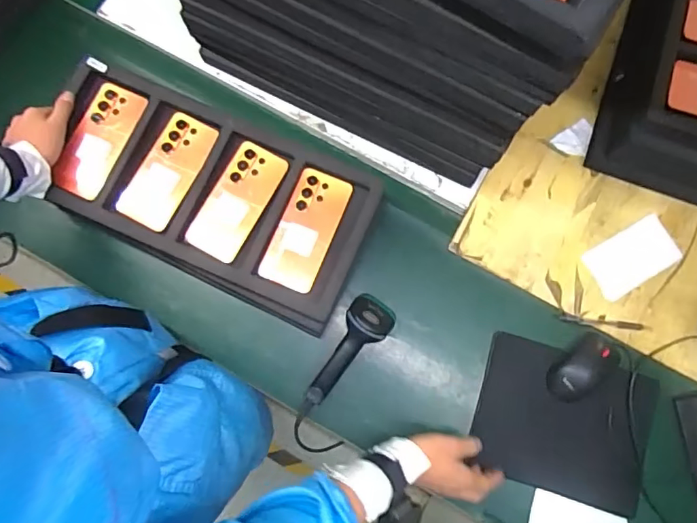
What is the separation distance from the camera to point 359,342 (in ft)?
2.288

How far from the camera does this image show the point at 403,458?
0.603 metres

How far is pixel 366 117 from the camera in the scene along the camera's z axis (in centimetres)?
71.2

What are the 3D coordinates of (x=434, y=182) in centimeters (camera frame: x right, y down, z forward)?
(13.6, -12.6, 78.3)

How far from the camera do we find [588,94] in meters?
0.819

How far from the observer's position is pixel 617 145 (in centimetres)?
71.2

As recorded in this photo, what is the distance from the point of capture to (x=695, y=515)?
698 mm

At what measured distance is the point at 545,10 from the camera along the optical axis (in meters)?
0.380

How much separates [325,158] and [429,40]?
254 mm

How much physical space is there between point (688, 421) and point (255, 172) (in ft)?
2.393

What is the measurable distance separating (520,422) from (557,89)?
0.494 metres

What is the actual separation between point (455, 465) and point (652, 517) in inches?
12.53

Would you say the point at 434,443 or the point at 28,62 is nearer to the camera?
the point at 434,443

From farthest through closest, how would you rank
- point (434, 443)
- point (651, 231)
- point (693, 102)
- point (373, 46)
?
point (651, 231)
point (693, 102)
point (434, 443)
point (373, 46)

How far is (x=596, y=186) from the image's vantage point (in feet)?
2.593

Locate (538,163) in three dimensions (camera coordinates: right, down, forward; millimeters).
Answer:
(305, -158, 792)

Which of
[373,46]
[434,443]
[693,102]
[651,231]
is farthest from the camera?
[651,231]

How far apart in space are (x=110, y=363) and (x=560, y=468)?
2.063 ft

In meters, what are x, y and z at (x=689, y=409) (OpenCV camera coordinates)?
(0.498, 0.217, 0.722)

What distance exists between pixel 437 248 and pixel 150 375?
447 millimetres

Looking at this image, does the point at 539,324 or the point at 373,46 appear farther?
the point at 539,324

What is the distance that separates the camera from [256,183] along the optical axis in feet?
2.342

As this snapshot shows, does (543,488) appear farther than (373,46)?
Yes
